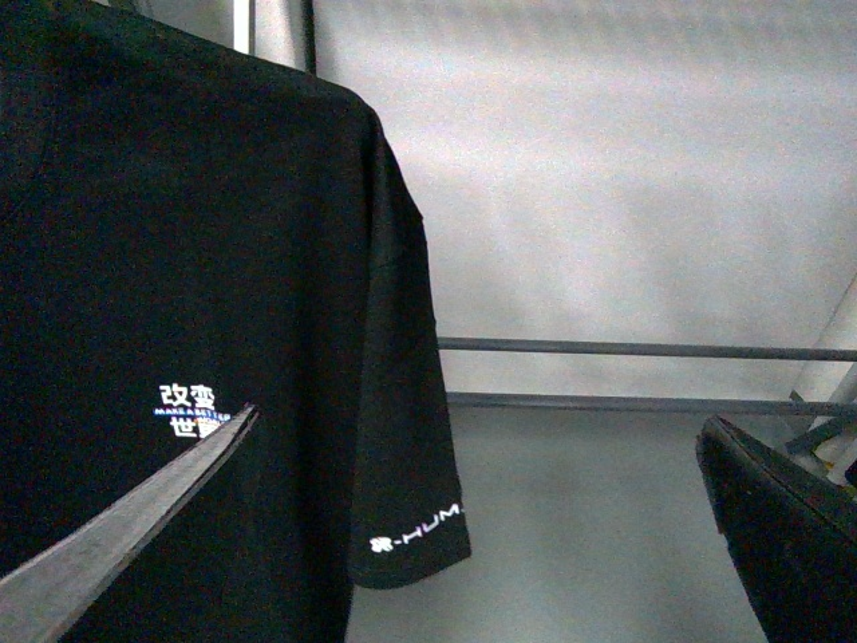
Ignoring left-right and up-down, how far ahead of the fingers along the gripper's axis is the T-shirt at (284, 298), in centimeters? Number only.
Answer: 18.2
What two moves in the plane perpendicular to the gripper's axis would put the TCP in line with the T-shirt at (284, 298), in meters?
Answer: 0.088 to the left; 0.064 down
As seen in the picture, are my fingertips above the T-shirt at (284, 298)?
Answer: no
